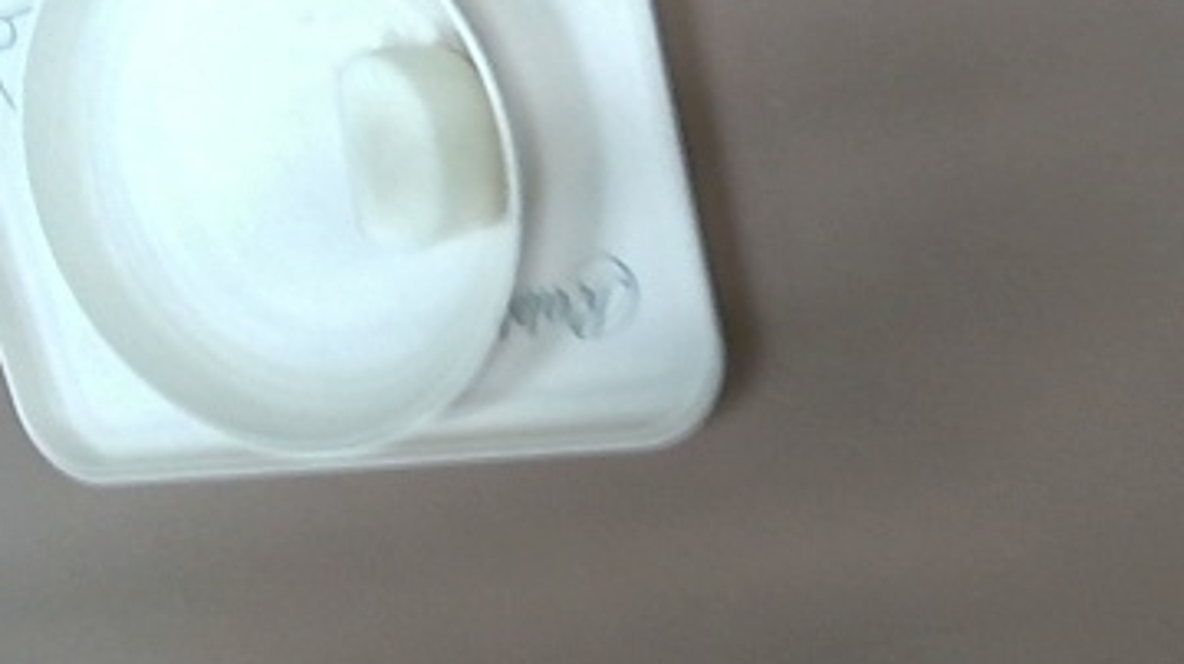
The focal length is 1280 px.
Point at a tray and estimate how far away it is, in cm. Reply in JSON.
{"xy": [619, 41], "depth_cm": 39.5}
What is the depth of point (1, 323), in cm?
50.4
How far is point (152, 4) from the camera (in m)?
0.448
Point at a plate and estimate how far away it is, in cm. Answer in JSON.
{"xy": [202, 192], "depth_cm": 46.3}
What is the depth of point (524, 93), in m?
0.411
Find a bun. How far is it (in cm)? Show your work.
Position in the image: (419, 142)
Edge pixels: (405, 45), (438, 240)
Apparent span = √((438 − 405)² + (240 − 45)²) = 198 px
Physical span ≈ 6.5 cm
Distance from the camera = focal length × physical span / apparent span = 1280 × 6.5 / 198 = 42.0 cm
